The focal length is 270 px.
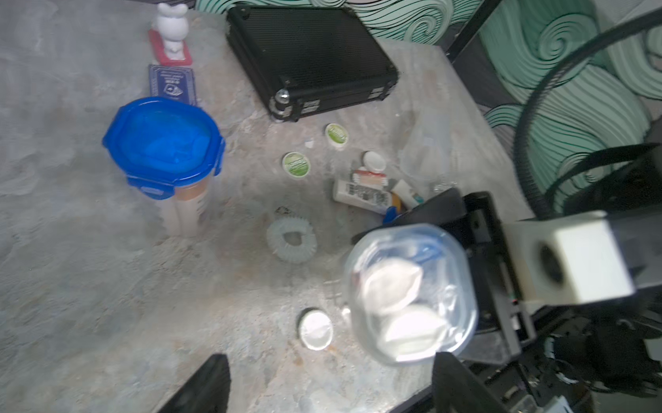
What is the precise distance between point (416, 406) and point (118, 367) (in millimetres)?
354

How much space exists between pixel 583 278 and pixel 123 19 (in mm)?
633

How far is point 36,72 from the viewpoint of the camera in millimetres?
353

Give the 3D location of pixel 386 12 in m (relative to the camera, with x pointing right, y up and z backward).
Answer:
(0.139, 0.452, -0.670)

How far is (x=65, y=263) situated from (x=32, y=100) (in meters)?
0.214

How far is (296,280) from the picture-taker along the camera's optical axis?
0.360 m

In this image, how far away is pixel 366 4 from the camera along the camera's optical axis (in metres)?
0.636

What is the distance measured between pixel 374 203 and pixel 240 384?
293mm

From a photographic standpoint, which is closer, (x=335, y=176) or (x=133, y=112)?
(x=133, y=112)

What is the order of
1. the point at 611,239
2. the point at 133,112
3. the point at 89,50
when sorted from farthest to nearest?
the point at 89,50 > the point at 133,112 > the point at 611,239

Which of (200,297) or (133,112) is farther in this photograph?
(200,297)

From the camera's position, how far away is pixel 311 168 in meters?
0.447

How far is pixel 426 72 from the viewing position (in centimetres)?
72.2

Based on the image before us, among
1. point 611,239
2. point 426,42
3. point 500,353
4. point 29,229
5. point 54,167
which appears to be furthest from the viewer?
point 426,42

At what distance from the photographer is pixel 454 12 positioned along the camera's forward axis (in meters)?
0.743

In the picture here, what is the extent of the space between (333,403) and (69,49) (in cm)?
57.8

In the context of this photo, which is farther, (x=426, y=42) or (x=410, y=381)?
(x=426, y=42)

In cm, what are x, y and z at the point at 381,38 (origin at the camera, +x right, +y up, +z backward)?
(13.3, 41.8, -71.5)

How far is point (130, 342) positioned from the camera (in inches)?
10.80

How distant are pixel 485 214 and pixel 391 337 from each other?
10.8 centimetres

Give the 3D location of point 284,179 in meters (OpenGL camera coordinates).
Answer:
(-0.073, 0.038, -0.418)

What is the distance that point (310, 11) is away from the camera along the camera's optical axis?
51.7 cm

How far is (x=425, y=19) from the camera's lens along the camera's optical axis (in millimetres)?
728
